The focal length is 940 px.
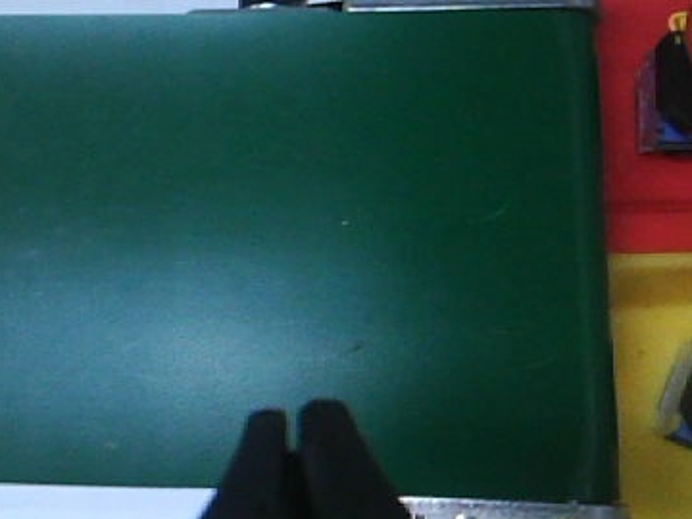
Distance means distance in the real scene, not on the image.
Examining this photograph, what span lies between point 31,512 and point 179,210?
0.14 meters

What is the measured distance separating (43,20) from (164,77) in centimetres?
4.5

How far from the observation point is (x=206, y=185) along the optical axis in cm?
29.1

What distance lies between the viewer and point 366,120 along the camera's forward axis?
0.29 metres

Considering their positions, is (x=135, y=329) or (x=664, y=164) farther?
(x=664, y=164)

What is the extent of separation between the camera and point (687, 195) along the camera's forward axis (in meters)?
0.36

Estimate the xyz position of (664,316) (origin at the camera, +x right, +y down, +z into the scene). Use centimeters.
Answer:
(11.4, 2.0, 35.1)

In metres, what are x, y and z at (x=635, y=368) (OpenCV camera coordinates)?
(0.103, 0.038, 0.348)

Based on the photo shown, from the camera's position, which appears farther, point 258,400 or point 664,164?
point 664,164

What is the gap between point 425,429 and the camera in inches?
10.93

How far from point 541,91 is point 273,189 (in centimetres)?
8.7

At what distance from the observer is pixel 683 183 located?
35.8 centimetres

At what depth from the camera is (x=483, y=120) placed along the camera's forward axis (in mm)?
292

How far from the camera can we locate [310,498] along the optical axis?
0.09 meters

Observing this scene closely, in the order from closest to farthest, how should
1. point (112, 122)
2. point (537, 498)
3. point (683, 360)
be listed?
point (537, 498) < point (112, 122) < point (683, 360)

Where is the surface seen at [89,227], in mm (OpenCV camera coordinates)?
(-80, -10, 290)

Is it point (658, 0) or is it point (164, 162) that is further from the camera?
point (658, 0)

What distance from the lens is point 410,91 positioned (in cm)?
29.4

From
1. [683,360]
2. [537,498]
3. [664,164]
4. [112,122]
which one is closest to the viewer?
[537,498]

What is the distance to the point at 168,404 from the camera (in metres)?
0.28

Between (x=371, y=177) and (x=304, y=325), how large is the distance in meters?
0.05

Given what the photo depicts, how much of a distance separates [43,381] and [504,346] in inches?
5.42
